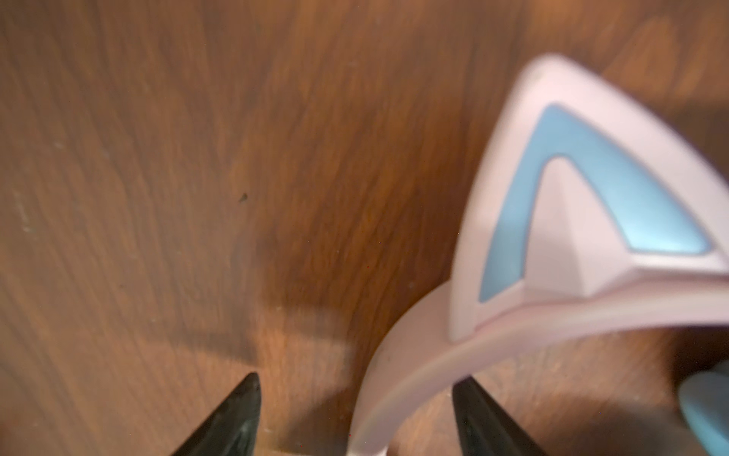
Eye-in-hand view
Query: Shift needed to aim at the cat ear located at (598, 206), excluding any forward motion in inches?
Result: Right 2.0 in, then up 2.7 in
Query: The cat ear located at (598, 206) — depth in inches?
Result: Roughly 2.1 in
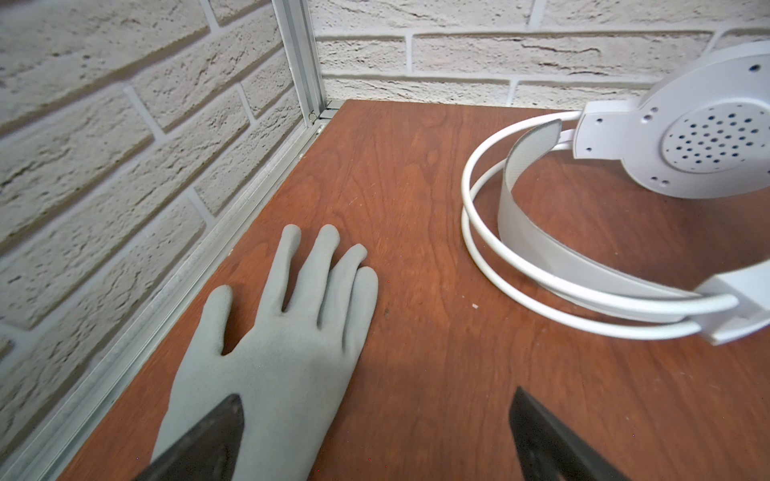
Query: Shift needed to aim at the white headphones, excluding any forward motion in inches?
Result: Right 8.8 in, then up 2.7 in
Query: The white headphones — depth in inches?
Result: Roughly 7.5 in
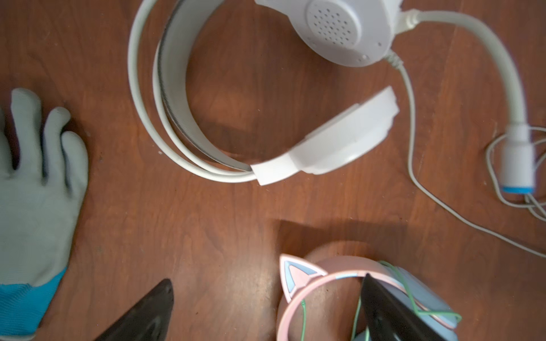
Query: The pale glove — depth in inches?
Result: Roughly 7.3 in
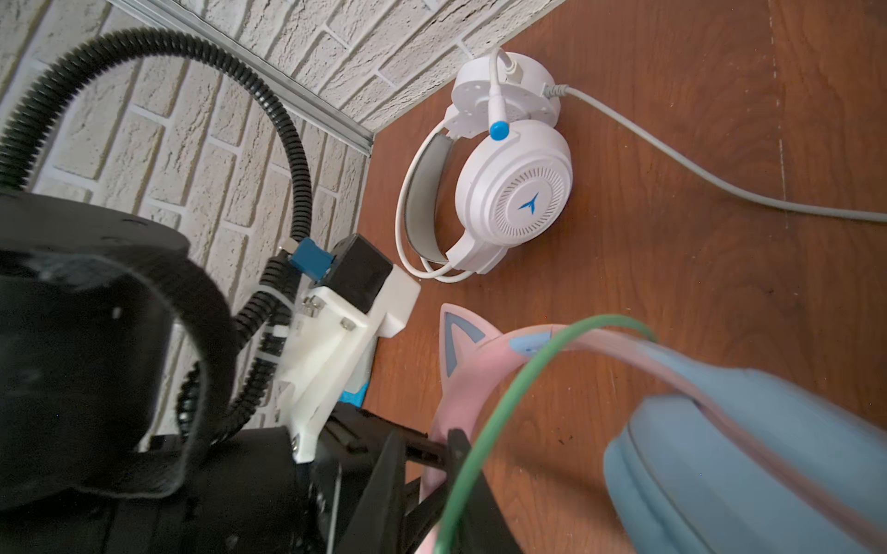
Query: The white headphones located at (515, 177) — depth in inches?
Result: Roughly 8.8 in
